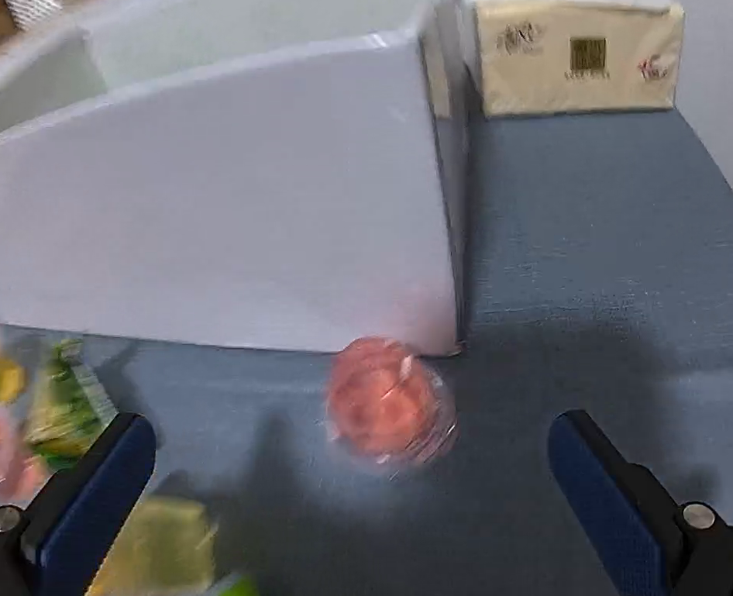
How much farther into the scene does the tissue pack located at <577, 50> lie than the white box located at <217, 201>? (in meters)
0.101 metres more distance.
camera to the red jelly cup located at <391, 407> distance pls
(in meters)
I'd estimate 0.138 metres.
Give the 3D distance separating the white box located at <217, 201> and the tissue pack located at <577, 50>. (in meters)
roughly 0.225 metres
